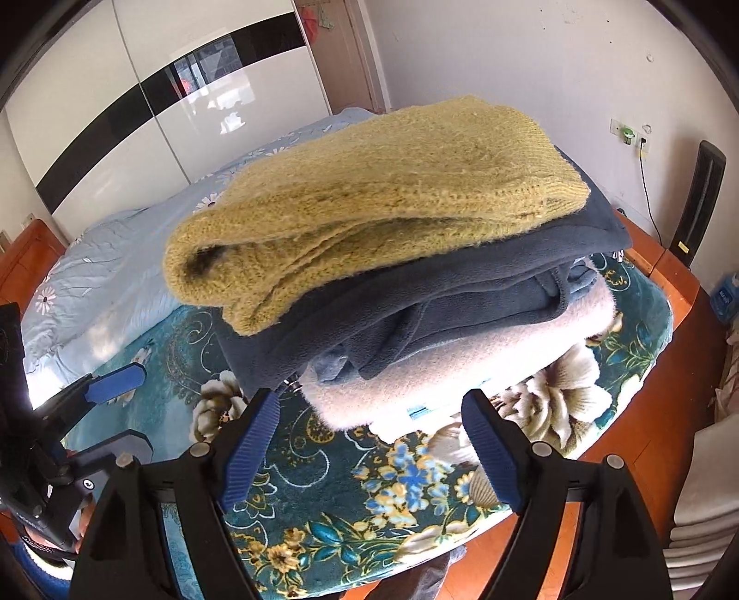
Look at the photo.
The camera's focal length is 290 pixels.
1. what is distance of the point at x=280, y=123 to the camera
The camera depth at the point at x=280, y=123 is 1434 mm.
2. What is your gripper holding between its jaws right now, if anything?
The gripper isn't holding anything; its jaws are open in front of the folded clothes.
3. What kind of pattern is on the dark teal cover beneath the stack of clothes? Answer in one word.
Floral
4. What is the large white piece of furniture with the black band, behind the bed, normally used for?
It looks like a wardrobe, which is normally used for storing clothes.
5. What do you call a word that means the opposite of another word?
A word that means the opposite of another word is called an antonym.
